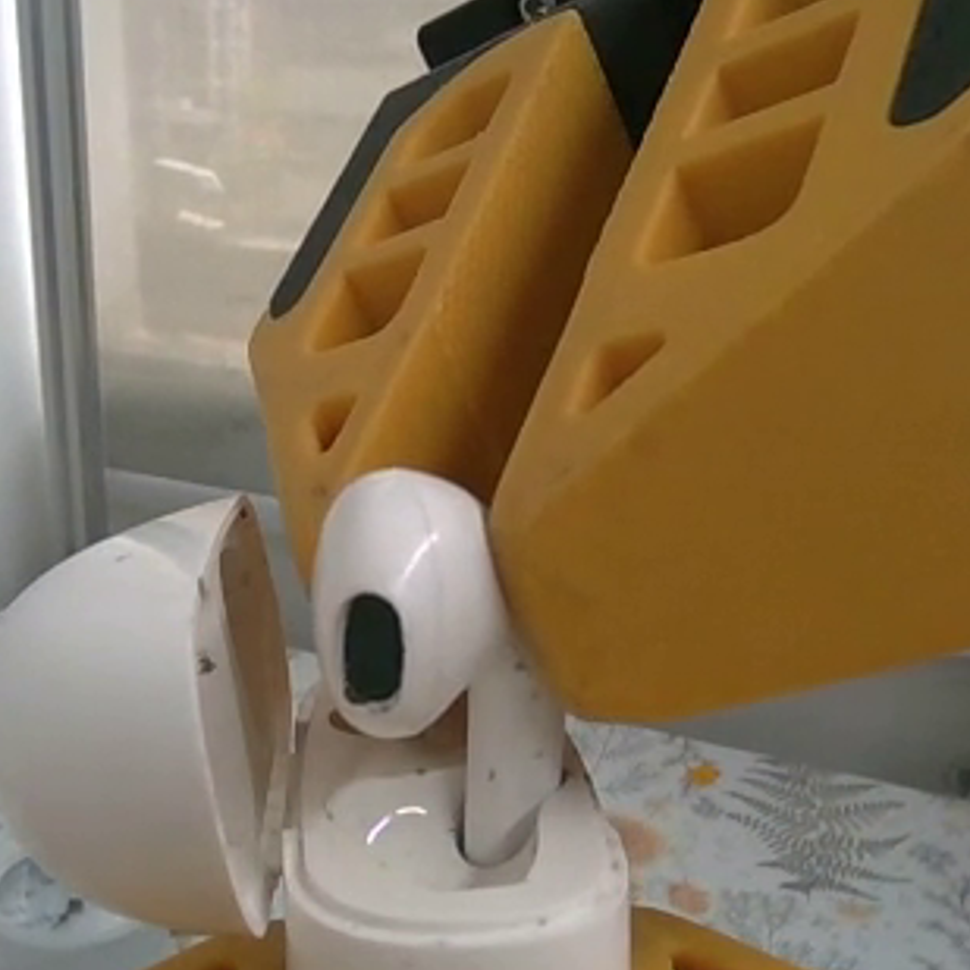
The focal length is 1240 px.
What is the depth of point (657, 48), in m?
0.122
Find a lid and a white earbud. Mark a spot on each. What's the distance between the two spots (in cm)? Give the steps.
Lid: pixel (133, 685), depth ≈ 6.7 cm
White earbud: pixel (412, 604), depth ≈ 6.9 cm
Offset in the image plane ≈ 1.6 cm
Depth offset = 6.9 − 6.7 = 0.2 cm
Straight-line distance = √(offset in the image plane² + depth offset²) = √(1.6² + 0.2²) = 1.6 cm
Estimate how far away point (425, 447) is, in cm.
8.9
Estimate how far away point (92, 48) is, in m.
0.864
